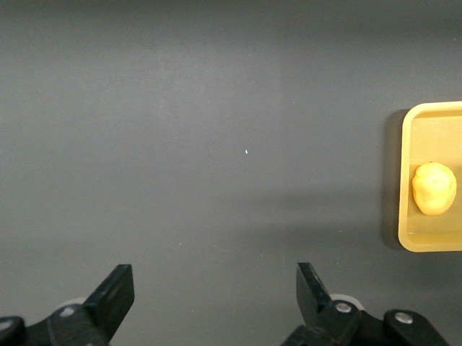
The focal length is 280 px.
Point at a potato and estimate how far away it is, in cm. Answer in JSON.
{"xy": [433, 187], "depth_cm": 46.0}
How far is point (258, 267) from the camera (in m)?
0.55
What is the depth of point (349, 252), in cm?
53.6
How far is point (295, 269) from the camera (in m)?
0.54
